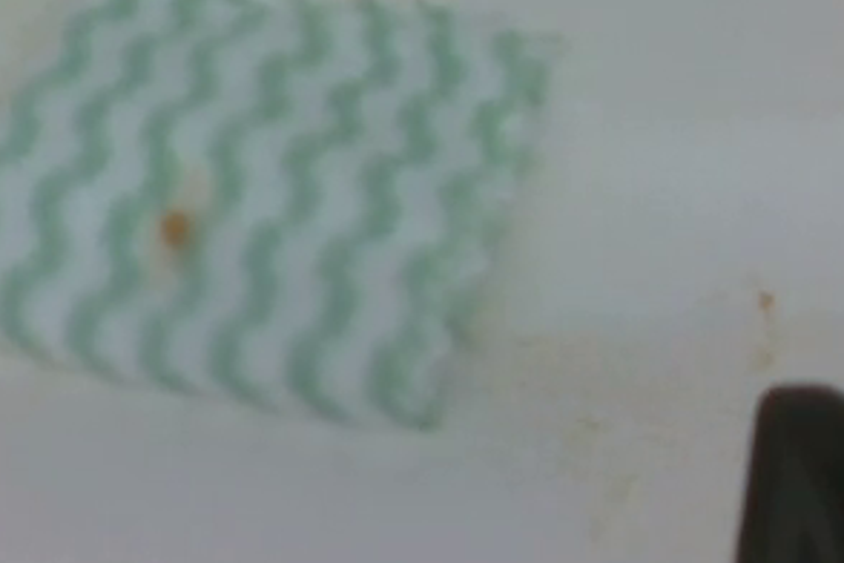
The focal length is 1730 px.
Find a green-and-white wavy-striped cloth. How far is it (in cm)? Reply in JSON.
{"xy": [242, 196], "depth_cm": 33.8}
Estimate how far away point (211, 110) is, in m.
0.345
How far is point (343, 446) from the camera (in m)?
0.295
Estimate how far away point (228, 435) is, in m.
0.300
